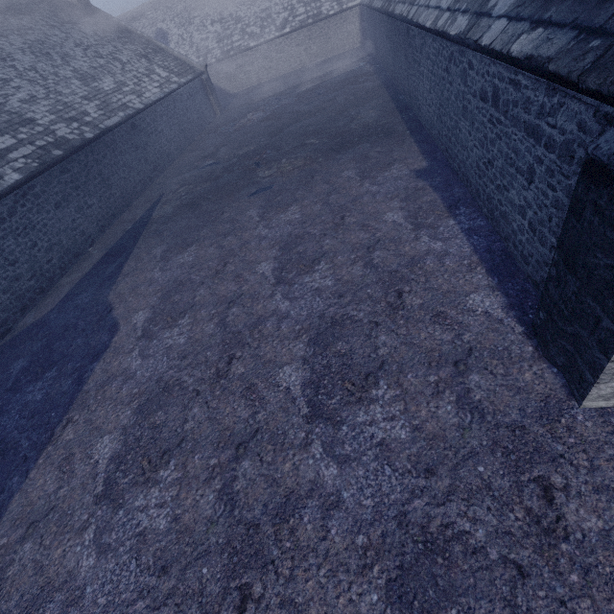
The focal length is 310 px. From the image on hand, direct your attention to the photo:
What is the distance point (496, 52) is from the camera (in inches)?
173

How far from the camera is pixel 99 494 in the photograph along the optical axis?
457 cm

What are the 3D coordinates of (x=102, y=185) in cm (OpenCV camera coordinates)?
(-876, -519, 1312)

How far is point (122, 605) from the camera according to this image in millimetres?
3510

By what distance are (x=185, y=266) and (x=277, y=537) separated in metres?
7.17

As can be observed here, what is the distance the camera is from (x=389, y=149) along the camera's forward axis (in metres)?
10.2

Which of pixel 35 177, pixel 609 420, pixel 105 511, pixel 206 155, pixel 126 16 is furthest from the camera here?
pixel 126 16

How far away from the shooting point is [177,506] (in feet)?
13.5

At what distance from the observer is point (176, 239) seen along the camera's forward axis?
33.6ft

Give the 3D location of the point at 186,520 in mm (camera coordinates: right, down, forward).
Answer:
(-1549, 2746, 3949)

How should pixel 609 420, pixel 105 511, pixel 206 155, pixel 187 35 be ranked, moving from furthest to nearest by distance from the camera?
pixel 187 35
pixel 206 155
pixel 105 511
pixel 609 420

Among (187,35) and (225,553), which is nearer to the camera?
(225,553)

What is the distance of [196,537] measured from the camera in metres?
3.78

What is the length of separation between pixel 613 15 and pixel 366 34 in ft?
111

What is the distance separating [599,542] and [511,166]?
4.90 m

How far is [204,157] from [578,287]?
17.8 m

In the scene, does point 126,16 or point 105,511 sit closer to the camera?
point 105,511

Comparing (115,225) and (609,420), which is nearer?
(609,420)

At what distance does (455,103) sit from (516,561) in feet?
27.4

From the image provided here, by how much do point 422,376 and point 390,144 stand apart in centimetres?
904

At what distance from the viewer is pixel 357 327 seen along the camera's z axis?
210 inches

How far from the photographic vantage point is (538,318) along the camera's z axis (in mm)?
4125

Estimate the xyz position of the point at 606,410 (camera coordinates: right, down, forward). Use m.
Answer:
(3.37, 1.16, 3.45)
